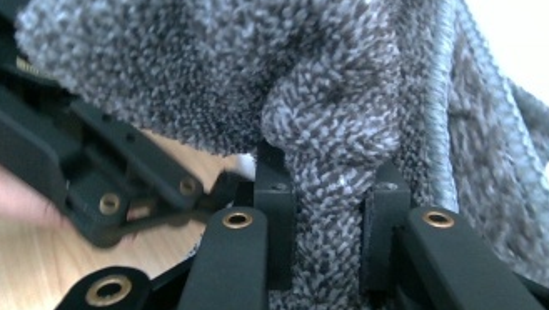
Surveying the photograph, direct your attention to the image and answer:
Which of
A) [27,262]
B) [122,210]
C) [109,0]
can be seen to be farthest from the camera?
[27,262]

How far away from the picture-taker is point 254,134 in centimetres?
9.0

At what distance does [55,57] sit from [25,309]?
219 mm

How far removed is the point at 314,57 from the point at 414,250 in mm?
41

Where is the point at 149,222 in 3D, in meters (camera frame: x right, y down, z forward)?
(-0.038, 0.020, 0.111)

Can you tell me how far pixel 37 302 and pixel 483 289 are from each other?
24.9 centimetres

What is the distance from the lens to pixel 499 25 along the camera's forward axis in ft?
0.766

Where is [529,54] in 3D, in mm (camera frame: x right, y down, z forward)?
(162, -64, 221)

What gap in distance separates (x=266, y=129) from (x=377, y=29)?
0.031 metres

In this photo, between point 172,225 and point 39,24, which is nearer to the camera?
point 39,24

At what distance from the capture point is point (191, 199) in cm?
11.3

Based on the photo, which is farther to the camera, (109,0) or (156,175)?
(156,175)

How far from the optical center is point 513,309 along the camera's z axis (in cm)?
5.0

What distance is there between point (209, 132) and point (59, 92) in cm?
6.0

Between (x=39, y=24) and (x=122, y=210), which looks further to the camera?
(x=122, y=210)

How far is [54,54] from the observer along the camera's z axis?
64 mm

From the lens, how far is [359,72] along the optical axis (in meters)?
0.070

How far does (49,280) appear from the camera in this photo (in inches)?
8.87

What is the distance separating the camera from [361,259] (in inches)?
3.18

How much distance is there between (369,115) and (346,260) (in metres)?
0.032

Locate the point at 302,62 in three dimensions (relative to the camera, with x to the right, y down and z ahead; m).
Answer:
(0.006, -0.018, 0.071)

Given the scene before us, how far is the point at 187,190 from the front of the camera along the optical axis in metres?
0.115

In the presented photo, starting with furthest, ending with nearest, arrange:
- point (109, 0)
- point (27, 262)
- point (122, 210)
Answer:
point (27, 262) → point (122, 210) → point (109, 0)
